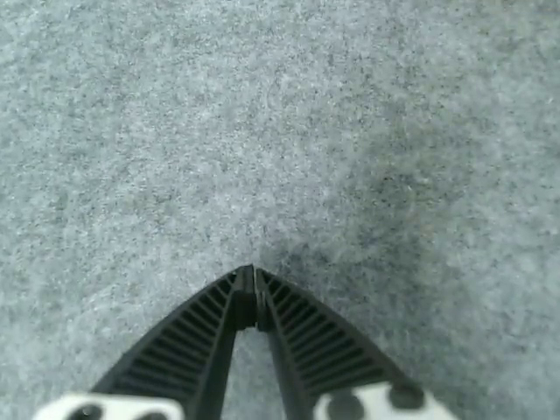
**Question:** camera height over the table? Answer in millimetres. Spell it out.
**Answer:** one hundred sixty millimetres

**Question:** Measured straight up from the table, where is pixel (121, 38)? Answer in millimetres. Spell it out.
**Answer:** zero millimetres

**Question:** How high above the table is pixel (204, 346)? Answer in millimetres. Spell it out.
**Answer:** sixty-two millimetres

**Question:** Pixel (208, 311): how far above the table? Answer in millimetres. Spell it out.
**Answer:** fifty-one millimetres

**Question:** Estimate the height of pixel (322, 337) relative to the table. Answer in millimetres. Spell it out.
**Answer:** sixty-two millimetres

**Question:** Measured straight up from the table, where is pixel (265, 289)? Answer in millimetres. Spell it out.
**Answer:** forty millimetres

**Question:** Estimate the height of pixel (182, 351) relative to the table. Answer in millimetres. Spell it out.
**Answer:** sixty-four millimetres

